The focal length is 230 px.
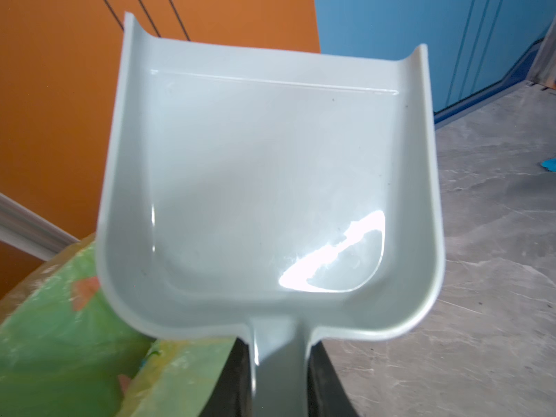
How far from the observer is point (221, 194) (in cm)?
10.0

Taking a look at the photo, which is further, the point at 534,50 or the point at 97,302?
the point at 534,50

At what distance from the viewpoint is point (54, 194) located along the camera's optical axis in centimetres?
42.8

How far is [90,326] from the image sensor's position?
33.1 centimetres

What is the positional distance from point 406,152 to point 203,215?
0.093m

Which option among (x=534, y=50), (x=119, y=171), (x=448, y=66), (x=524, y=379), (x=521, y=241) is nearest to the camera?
(x=119, y=171)

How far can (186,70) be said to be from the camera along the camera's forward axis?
100 mm

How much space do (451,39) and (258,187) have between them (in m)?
0.630

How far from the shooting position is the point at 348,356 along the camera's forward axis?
0.376 m

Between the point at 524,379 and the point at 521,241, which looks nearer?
the point at 524,379

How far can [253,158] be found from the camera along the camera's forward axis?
0.102m

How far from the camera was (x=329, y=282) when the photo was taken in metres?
0.100

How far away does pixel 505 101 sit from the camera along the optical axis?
22.74 inches

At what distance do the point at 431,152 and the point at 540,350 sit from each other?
419mm

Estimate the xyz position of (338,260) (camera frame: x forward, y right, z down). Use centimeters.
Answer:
(10.3, 2.7, 2.1)

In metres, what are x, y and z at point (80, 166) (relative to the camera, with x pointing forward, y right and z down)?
(0.415, -0.351, -0.070)

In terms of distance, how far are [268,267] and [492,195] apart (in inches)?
21.84

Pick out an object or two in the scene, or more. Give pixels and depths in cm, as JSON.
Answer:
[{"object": "dustpan", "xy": [269, 173], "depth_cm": 10.3}]
